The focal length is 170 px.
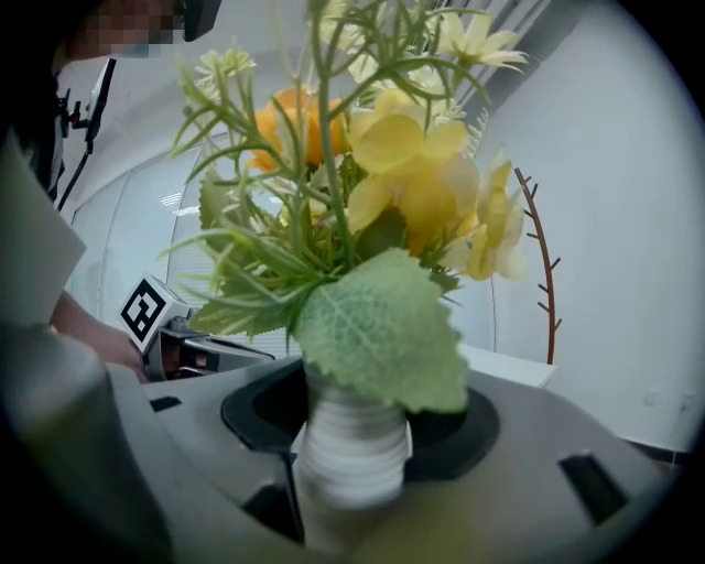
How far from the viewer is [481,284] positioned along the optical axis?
1056 mm

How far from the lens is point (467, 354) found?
0.736 metres

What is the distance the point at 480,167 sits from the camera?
1240mm

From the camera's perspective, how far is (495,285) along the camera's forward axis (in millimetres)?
1060

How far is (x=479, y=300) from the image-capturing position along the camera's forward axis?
1033 mm

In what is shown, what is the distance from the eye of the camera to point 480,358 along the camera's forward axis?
2.129 ft

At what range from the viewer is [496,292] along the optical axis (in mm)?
1054

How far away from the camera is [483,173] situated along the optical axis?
1.224m

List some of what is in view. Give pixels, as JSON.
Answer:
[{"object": "vase", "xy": [354, 447]}, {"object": "flowers", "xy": [386, 186]}]
